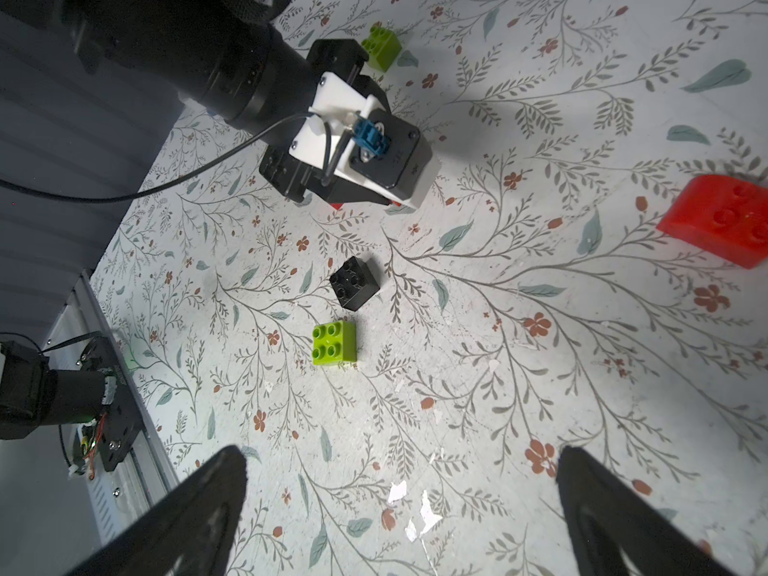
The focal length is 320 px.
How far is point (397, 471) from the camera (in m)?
0.238
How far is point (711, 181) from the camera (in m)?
0.179
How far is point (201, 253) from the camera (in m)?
0.434
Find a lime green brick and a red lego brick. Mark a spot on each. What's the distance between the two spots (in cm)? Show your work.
Lime green brick: pixel (334, 337), depth ≈ 27.2 cm
Red lego brick: pixel (731, 217), depth ≈ 16.6 cm
Offset across the image ≈ 24.0 cm
Depth offset = 27.2 - 16.6 = 10.6 cm
Total distance = sqrt(offset across the image^2 + depth offset^2) = sqrt(24.0^2 + 10.6^2) = 26.2 cm
